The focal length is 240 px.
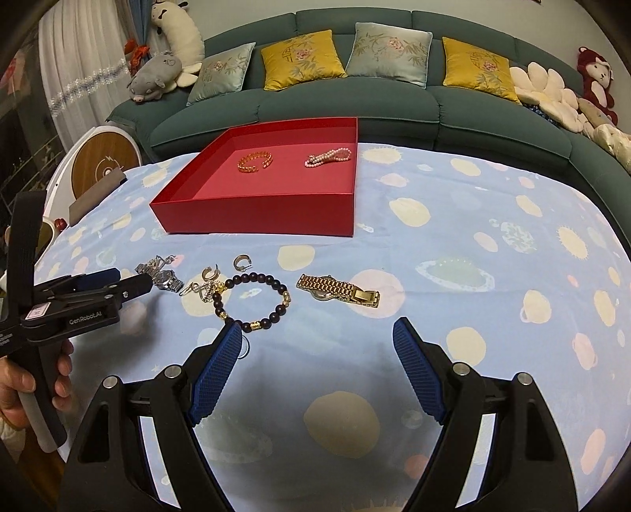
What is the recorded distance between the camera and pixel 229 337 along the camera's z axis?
0.094m

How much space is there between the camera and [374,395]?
0.438ft

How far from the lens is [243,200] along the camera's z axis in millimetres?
218

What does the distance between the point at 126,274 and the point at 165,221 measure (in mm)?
86

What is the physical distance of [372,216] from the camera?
248mm

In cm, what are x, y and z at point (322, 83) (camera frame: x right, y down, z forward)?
(3.1, -76.8, 88.5)

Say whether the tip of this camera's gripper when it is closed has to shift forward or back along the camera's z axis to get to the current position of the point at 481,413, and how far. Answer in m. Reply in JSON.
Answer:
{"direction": "back", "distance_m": 0.084}

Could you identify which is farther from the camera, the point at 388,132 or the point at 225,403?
the point at 388,132

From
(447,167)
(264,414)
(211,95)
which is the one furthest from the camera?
(211,95)

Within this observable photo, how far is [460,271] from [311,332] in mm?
139

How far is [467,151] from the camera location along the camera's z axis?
0.743 meters

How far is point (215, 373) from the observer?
0.249 ft

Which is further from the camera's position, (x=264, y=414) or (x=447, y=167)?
(x=447, y=167)

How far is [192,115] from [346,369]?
1.265m

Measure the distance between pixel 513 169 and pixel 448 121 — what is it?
51.6 centimetres

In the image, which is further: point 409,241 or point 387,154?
point 387,154

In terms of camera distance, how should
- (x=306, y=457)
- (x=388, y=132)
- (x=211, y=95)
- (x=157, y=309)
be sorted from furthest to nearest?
(x=211, y=95) → (x=388, y=132) → (x=157, y=309) → (x=306, y=457)

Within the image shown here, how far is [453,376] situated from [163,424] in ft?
0.293

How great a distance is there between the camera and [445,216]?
0.236 meters

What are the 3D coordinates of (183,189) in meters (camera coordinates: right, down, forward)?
(-0.187, -0.093, 0.297)

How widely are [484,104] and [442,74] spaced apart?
0.407m

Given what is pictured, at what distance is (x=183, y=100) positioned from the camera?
1137 mm

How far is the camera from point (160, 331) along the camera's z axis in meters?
0.181

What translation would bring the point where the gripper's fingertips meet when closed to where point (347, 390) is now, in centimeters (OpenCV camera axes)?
(1.9, 5.1, 0.9)

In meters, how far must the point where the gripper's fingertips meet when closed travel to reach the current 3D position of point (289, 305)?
0.064

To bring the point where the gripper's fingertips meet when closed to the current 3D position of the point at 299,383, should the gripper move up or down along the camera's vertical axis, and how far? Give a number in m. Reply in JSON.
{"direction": "down", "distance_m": 0.049}

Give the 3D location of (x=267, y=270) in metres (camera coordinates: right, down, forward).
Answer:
(-0.043, 0.014, 0.215)
